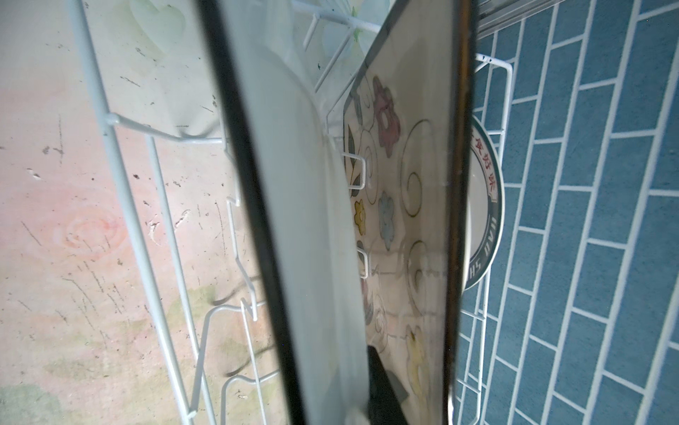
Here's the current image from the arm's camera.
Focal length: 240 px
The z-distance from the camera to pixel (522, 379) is 39 centimeters.
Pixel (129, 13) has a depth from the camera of 17 centimeters.
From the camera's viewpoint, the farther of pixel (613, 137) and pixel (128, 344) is pixel (613, 137).
